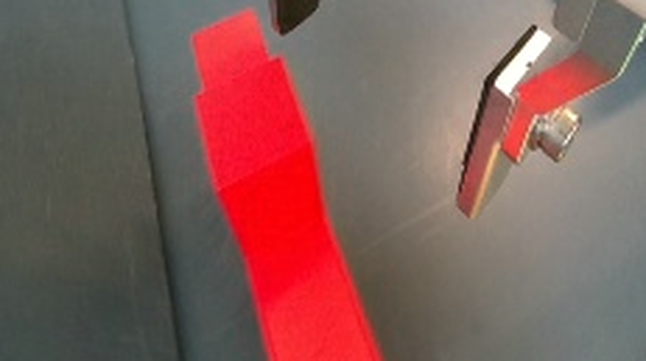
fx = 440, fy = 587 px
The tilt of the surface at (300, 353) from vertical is 89°.
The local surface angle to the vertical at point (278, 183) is 0°.
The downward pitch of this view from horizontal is 57°.
